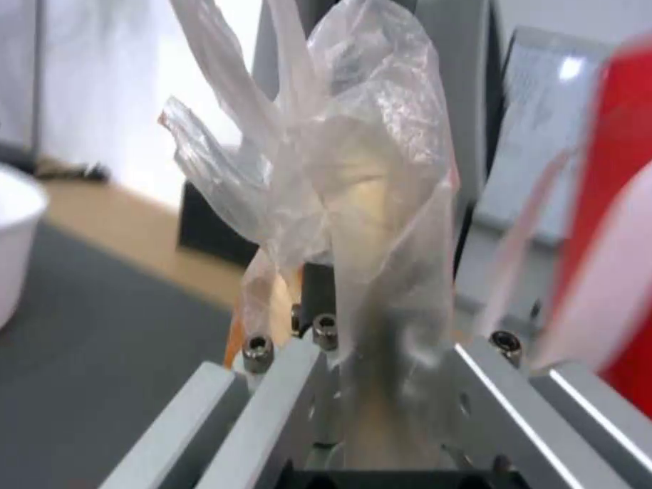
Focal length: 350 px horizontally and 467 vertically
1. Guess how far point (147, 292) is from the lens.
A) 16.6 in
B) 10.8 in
A
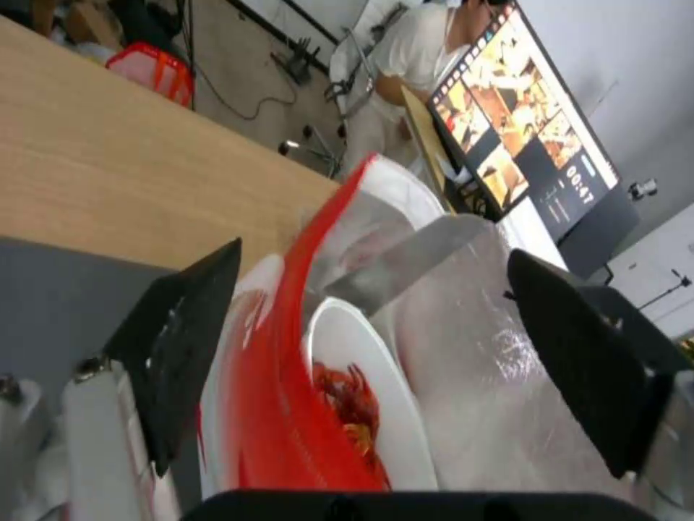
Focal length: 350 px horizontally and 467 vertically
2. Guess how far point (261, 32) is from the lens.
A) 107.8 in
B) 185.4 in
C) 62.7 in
A
